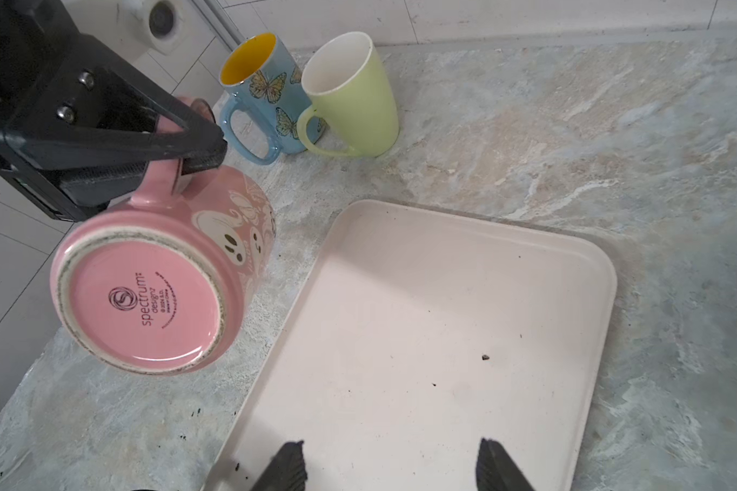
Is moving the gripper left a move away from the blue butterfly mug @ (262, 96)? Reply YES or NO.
NO

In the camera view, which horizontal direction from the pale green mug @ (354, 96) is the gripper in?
Right

